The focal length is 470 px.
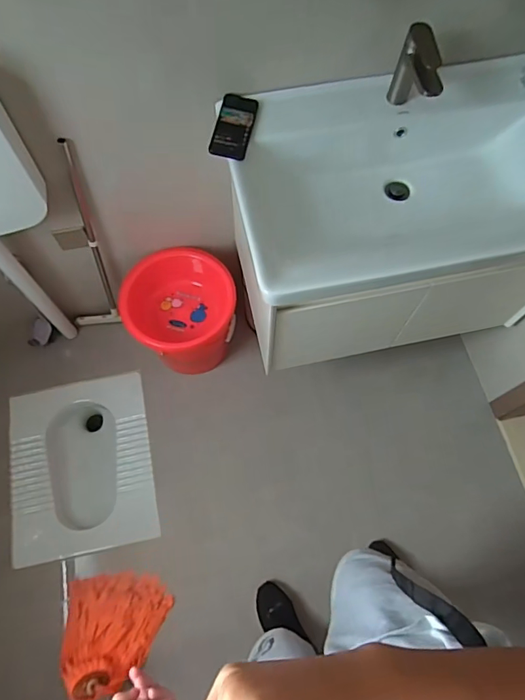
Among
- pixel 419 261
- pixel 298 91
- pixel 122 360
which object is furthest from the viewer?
pixel 122 360

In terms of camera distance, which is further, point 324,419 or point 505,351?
point 324,419

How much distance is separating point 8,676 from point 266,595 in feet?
2.908

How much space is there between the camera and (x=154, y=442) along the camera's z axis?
5.169ft

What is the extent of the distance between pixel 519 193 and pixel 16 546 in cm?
171.1

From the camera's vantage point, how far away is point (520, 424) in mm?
1540

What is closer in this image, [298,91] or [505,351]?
[298,91]

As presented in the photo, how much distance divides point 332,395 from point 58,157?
3.663 ft

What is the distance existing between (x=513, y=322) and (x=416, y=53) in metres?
0.794

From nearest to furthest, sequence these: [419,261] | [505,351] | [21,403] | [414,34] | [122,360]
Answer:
1. [414,34]
2. [419,261]
3. [505,351]
4. [21,403]
5. [122,360]

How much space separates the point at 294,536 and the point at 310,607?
20.8cm

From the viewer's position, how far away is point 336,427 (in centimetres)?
167.5

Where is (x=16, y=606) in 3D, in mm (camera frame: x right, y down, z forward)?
(-837, 870, 1585)

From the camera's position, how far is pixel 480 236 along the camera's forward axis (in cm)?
115.3

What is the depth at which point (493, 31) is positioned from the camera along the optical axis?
0.985 m

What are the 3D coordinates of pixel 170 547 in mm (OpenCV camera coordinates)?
(-288, 618, 1462)

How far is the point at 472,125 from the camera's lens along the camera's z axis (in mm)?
1092

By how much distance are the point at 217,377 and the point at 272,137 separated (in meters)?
0.817

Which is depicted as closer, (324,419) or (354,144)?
(354,144)

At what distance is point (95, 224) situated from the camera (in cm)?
132.6

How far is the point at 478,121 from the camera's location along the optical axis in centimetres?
108.6

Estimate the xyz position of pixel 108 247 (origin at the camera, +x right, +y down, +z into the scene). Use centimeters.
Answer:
(-46.1, -30.6, 139.6)

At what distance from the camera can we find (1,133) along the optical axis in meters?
0.922
